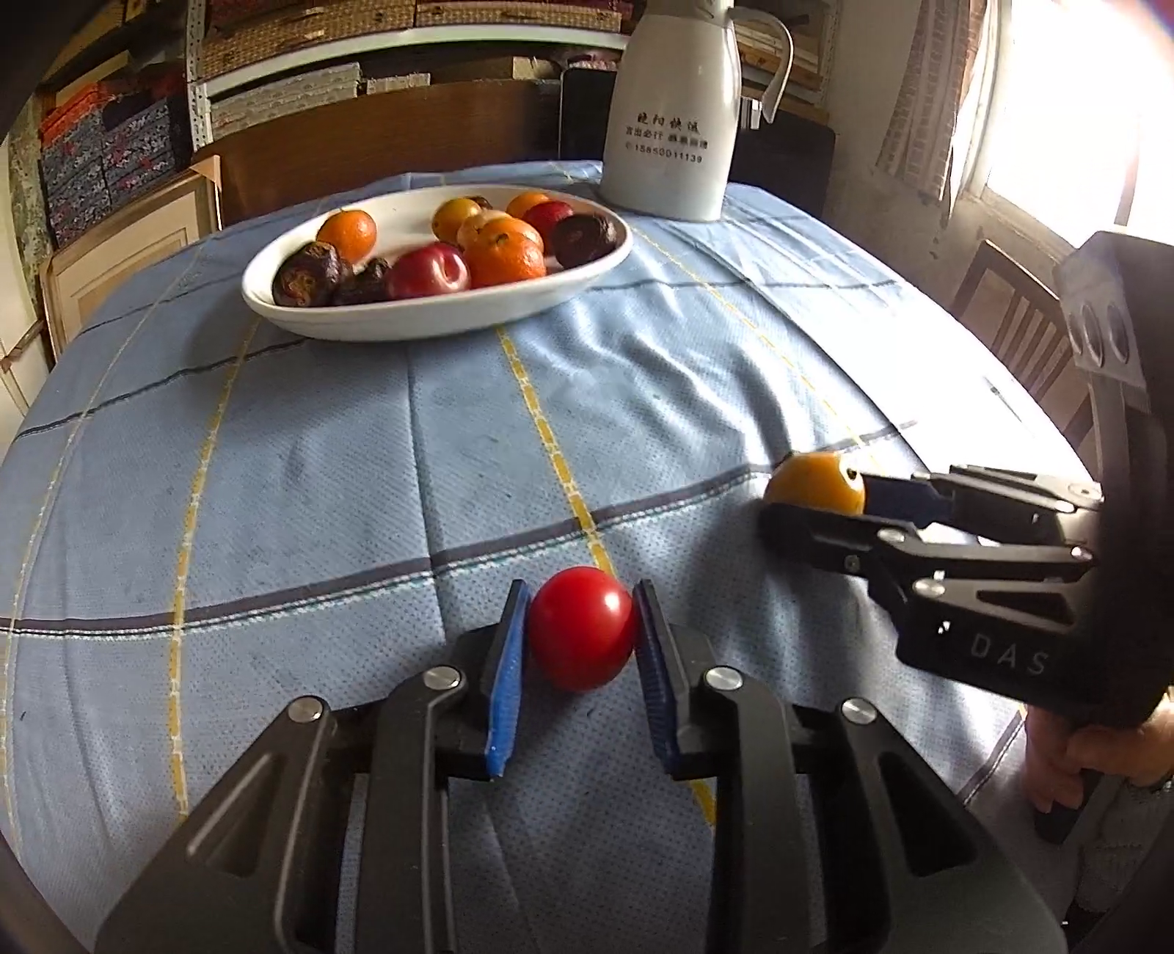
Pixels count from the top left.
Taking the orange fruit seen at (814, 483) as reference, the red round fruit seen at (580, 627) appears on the left side in the photo.
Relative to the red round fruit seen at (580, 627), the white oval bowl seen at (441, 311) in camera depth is farther.
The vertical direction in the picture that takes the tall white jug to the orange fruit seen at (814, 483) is down.
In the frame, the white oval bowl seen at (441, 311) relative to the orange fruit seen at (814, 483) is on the left.
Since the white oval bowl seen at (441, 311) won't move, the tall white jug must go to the left in the image to meet it.
